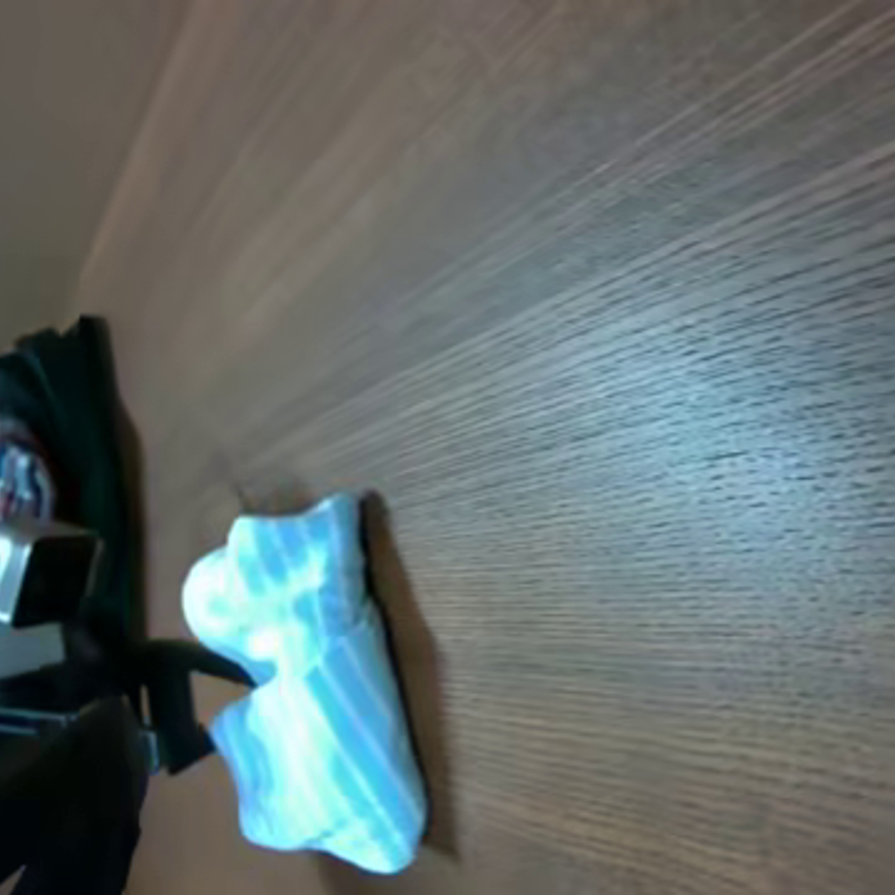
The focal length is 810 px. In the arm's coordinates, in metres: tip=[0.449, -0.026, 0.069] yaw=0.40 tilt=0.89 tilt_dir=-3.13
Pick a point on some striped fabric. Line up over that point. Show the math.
Striped fabric: pixel (312, 737)
Spot straight below the gripper: (881, 602)
Gap right in the picture ≈ -0.179 m
Gap up in the picture ≈ -0.087 m
Picture right, in the arm's axes = (cos(yaw), sin(yaw)) = (cos(0.40), sin(0.40)) = (0.921, 0.389)
Picture up, in the arm's axes = (-sin(yaw), cos(yaw)) = (-0.389, 0.921)
Move = gap right · picture right + gap up · picture up = -0.179 · (0.921, 0.389) + (-0.087) · (-0.389, 0.921) = (-0.131, -0.150) m
Goal = tip + move = (0.449, -0.026) + (-0.131, -0.150) = (0.318, -0.176) m
Length of the move = √((-0.131)² + (-0.150)²) = 0.199 m
Lined up before moving (within 0.02 m)? 0.199 ≥ 0.02, so no
